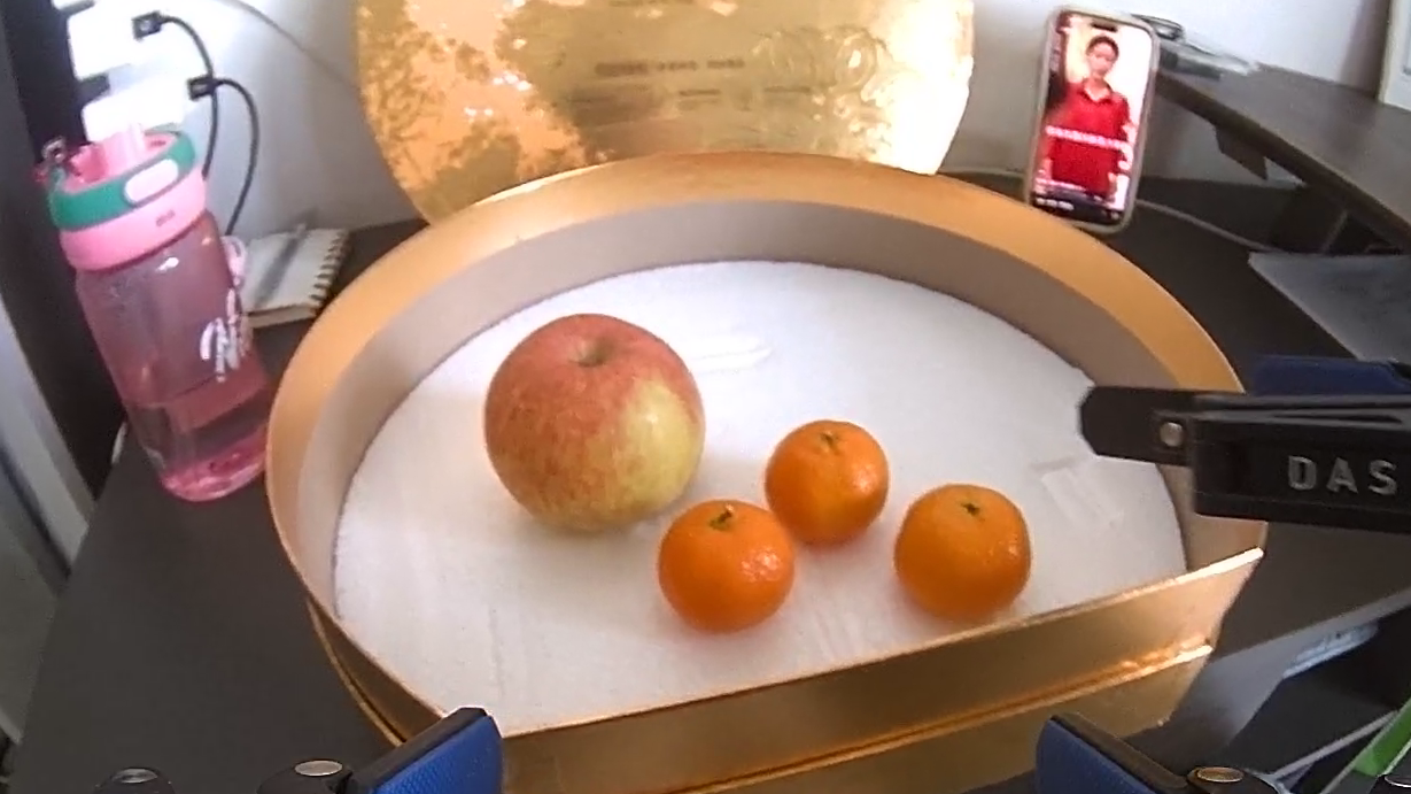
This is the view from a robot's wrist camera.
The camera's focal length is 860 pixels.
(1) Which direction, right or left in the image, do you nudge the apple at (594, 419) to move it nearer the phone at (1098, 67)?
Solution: Right.
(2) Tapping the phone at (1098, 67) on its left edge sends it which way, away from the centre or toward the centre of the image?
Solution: Away from the centre.
